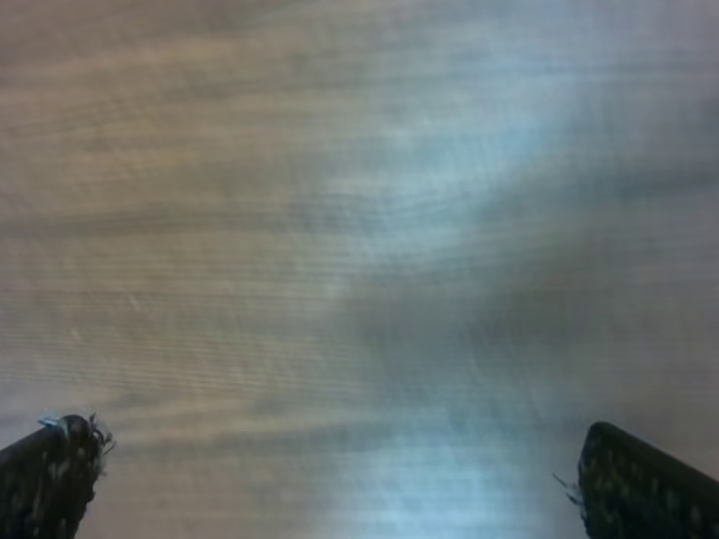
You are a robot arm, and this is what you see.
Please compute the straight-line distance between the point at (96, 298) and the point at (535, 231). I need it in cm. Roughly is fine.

That's roughly 20 cm.

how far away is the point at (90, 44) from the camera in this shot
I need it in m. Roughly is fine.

The depth is 0.22 m.

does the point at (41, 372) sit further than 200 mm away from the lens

Yes.

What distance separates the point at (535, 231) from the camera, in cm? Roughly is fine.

Around 18 cm.

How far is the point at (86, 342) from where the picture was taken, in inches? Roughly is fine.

It's about 10 in away.

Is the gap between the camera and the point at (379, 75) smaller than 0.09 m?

No.

